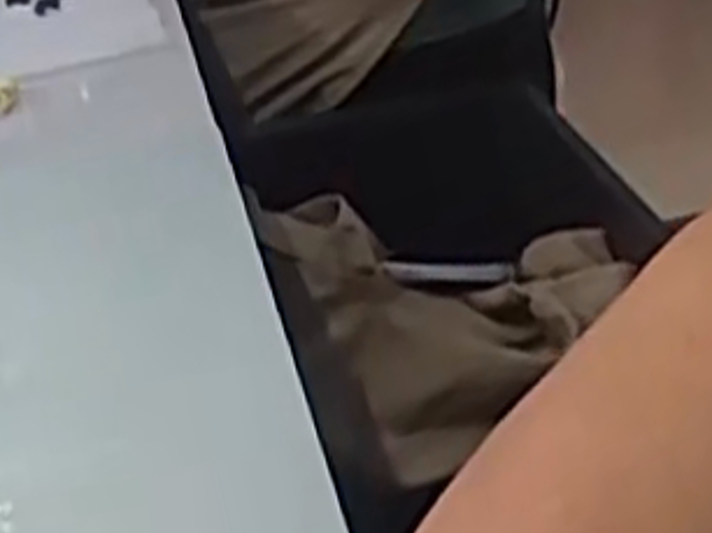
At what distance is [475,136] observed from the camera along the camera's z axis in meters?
0.960

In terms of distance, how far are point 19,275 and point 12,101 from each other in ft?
0.389

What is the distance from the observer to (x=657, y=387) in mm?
342

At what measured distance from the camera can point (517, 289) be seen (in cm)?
84.3

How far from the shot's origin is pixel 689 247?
38.4cm

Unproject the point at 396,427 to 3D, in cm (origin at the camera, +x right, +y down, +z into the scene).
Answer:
(2.0, 8.1, 78.7)

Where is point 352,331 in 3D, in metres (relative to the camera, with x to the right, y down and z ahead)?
(-0.002, 0.034, 0.812)

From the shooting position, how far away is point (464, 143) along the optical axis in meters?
0.956

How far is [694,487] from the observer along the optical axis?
12.69 inches

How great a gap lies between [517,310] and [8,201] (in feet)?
0.892

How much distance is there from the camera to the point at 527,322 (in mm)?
832

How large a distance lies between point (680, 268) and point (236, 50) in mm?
760

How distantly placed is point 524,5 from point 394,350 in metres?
0.420

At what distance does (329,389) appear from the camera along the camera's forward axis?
78.4 cm

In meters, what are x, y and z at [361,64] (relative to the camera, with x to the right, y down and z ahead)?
(0.004, -0.145, 1.137)

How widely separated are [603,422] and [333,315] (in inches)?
18.96

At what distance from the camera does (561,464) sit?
1.076 ft

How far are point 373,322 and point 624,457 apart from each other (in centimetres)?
49.6
